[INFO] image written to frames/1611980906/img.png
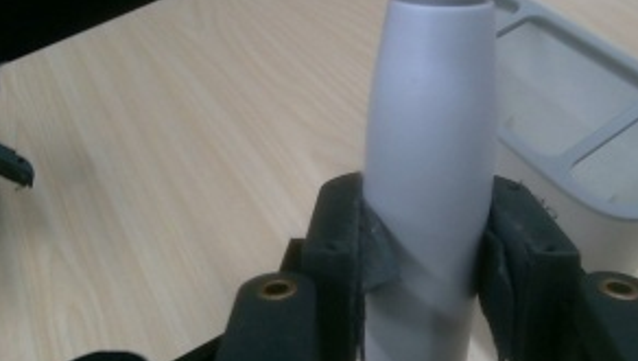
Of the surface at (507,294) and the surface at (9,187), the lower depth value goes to the surface at (507,294).
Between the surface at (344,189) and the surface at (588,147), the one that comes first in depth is the surface at (344,189).
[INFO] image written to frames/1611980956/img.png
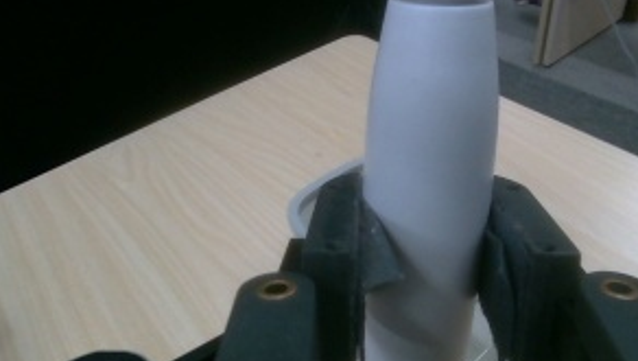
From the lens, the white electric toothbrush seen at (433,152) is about three inches away.
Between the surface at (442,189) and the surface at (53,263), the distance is seventeen inches.
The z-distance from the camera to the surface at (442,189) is three inches.
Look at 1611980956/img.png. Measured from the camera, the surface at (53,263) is seventeen inches away.
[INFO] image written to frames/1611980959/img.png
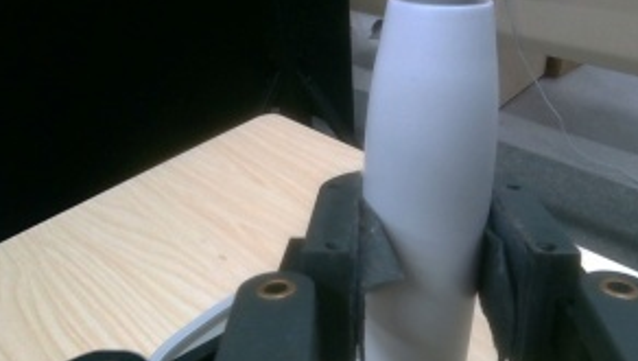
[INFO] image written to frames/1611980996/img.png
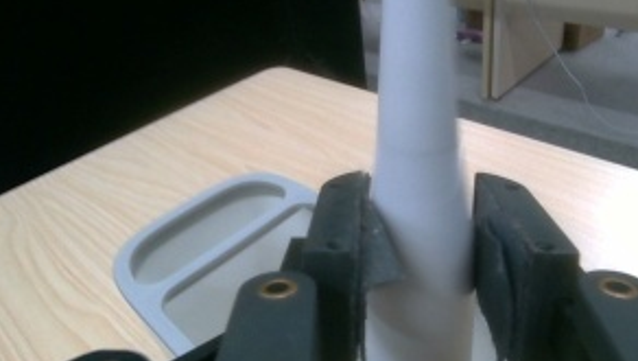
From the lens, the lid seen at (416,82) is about three inches away.
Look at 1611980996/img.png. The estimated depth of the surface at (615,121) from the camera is fifty-four inches.
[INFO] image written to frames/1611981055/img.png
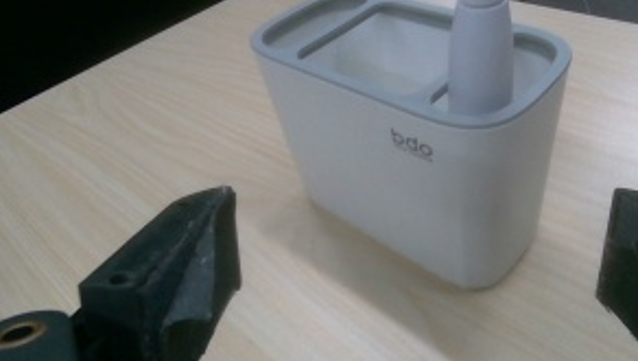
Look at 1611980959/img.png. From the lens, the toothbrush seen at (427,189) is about three inches away.
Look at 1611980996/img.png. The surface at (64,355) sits twelve inches from the camera.
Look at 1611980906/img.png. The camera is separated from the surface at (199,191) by thirteen inches.
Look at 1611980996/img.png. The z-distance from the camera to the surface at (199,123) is twenty inches.
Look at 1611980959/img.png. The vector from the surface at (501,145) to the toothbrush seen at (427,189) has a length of sixty-three inches.
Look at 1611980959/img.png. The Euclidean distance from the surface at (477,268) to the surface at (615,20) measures fifty-six inches.
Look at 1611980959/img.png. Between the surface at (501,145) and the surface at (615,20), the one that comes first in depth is the surface at (615,20).
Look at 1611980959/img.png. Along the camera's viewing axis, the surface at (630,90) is sixty-eight inches out.
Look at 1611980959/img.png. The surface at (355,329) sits three inches from the camera.
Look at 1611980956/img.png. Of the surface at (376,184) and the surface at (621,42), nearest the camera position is the surface at (376,184).
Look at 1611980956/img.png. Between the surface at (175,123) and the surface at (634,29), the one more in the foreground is the surface at (175,123).
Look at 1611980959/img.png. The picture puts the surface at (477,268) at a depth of four inches.
